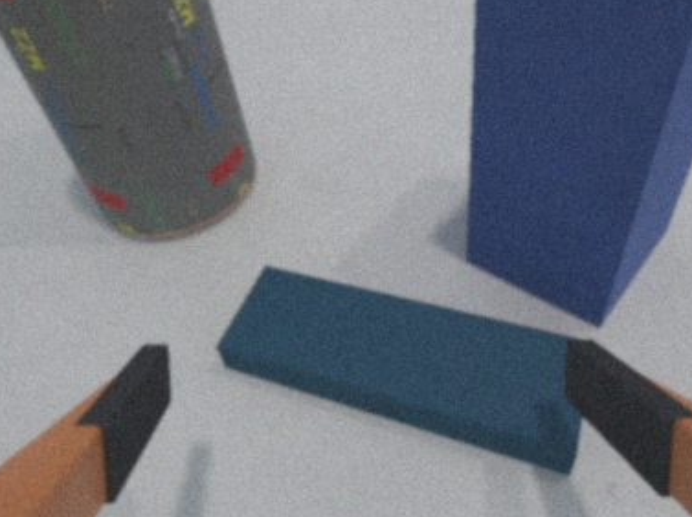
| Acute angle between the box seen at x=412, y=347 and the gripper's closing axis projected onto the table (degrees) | 24 |
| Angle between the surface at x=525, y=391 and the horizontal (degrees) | 0 |
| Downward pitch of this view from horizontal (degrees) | 48 |
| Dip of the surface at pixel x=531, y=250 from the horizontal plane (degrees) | 90 |
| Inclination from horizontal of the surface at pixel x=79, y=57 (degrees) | 90 |
